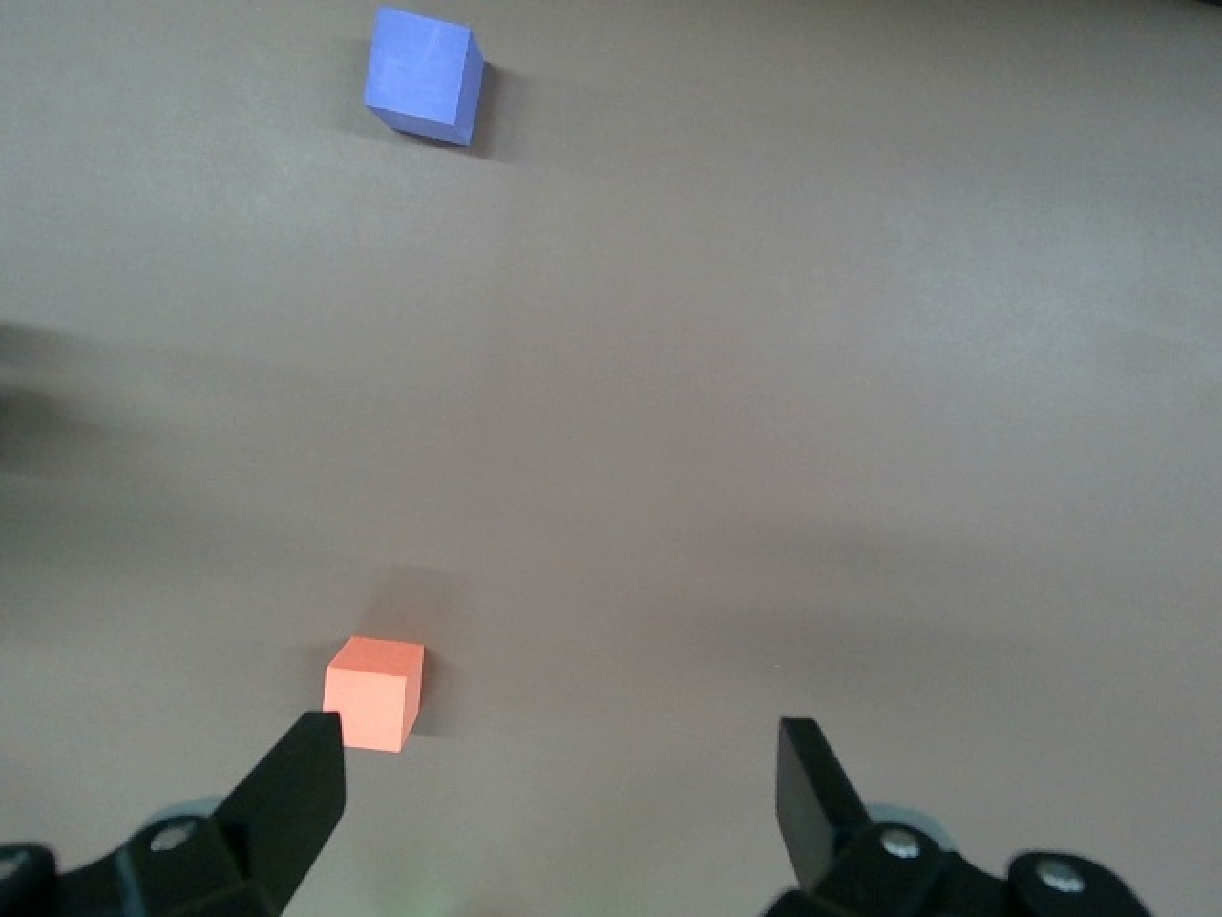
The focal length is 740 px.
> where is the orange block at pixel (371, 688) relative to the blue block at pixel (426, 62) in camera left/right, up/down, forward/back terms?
left: 6.1 centimeters, down: 42.7 centimeters and forward: 7.7 centimeters
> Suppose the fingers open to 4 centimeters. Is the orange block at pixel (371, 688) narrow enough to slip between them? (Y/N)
N
